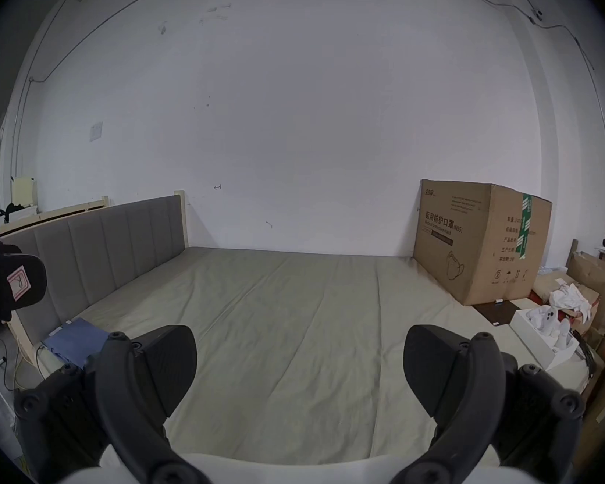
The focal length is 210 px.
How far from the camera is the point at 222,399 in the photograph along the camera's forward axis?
340 mm

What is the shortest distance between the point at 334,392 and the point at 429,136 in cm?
135.7

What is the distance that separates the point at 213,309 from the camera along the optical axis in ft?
2.158

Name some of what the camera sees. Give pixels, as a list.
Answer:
- folded dark blue shirt (73, 345)

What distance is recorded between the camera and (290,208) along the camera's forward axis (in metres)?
1.216

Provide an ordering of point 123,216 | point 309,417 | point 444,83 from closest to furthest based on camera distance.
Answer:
1. point 309,417
2. point 123,216
3. point 444,83

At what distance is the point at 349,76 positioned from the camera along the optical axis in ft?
3.134

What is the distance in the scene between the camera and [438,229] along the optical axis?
0.939 metres

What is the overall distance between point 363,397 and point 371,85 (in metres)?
1.416

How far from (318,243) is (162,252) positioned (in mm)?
926

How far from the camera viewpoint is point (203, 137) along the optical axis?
1.118 metres

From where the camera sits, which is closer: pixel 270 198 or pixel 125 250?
pixel 125 250

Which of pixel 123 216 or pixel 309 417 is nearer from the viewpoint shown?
pixel 309 417

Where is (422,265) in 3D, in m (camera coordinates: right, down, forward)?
(0.705, 0.142, 1.100)

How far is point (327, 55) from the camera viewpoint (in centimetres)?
92.1

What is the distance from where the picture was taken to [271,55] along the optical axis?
3.090ft

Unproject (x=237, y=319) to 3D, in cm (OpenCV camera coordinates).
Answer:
(-20.6, 24.8, 62.1)

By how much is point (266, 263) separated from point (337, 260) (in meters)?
0.396
